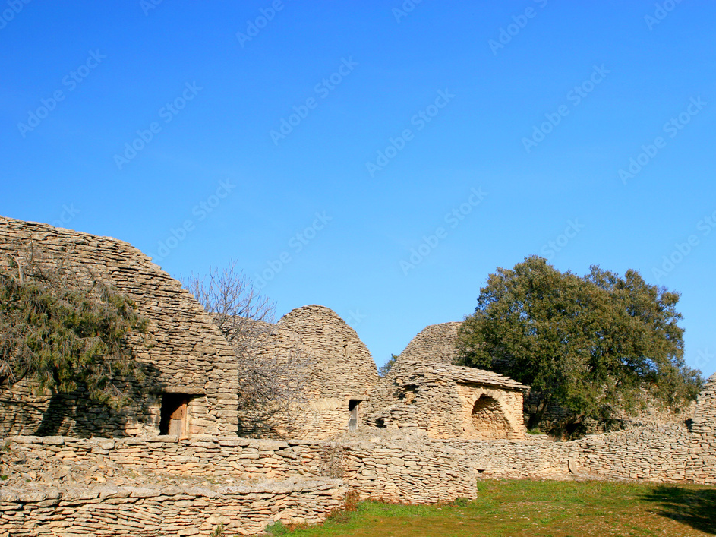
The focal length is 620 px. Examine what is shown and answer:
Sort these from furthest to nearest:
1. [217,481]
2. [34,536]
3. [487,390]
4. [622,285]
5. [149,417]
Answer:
[622,285] > [487,390] > [149,417] > [217,481] > [34,536]

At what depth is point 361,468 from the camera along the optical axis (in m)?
14.9

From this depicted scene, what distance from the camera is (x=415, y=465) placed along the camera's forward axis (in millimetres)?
15023

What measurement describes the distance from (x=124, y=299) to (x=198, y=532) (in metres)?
5.53

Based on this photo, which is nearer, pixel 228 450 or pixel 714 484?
pixel 228 450

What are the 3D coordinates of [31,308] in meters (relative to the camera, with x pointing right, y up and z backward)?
(-6.57, -0.81, -12.51)

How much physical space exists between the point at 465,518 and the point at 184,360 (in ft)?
26.8

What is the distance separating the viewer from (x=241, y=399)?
878 inches

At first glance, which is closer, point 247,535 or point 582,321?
point 247,535

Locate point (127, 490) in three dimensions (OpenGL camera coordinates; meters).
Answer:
(-4.08, -3.93, -11.02)

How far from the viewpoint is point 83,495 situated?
35.0 ft

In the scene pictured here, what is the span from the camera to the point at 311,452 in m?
14.9

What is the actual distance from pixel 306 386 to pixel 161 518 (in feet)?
45.2

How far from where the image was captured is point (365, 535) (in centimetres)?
1175

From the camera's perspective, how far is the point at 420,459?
15.1 m

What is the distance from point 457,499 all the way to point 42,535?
30.3 ft

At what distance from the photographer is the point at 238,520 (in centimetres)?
1185

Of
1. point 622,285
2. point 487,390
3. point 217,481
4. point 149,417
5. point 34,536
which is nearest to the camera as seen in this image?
point 34,536

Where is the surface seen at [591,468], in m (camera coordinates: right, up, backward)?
(7.78, -6.65, -20.69)

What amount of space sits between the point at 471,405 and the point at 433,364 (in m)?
1.92

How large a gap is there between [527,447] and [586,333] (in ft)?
24.7

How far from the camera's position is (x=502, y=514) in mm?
14063

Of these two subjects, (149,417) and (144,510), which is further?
(149,417)
